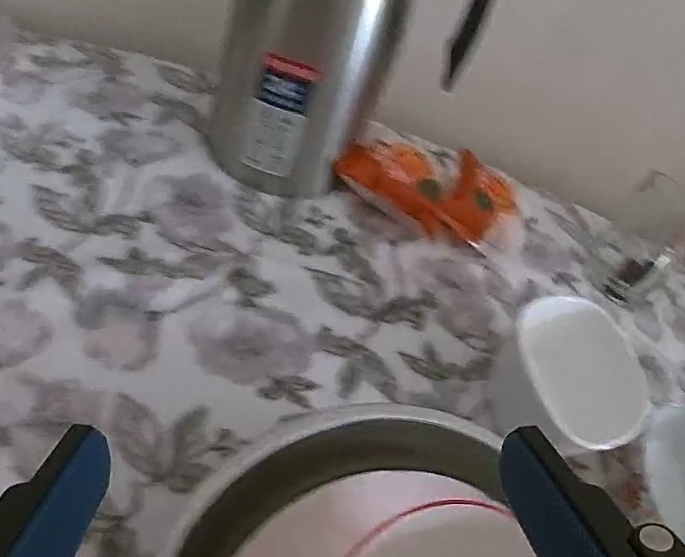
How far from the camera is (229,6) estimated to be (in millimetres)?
443

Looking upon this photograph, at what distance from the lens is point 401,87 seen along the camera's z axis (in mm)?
498

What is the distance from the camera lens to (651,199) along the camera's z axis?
15.57 inches

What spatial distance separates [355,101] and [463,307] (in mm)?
171

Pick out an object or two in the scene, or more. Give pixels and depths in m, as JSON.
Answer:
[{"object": "steel thermos jug", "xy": [328, 23], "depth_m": 0.295}, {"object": "white squarish bowl", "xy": [579, 372], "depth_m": 0.352}, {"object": "steel basin", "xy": [187, 552], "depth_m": 0.174}, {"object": "pale round bowl", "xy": [684, 476], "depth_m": 0.329}]

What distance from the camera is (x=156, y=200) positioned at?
355 mm

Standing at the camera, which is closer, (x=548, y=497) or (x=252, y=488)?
(x=548, y=497)

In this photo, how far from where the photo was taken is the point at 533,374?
28.4 centimetres

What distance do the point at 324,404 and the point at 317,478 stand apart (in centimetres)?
9.0

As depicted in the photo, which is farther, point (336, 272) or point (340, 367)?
point (336, 272)

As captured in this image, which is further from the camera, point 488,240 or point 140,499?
point 488,240

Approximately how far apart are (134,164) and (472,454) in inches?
12.34

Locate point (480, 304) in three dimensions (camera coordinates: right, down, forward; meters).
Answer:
(0.108, 0.019, 0.390)

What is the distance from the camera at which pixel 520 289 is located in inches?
16.22

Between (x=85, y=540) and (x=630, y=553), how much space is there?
242mm

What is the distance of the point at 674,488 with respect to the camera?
33.8 cm

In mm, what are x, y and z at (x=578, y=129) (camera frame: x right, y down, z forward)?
(261, -162, 505)

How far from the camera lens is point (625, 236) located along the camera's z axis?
1.388ft
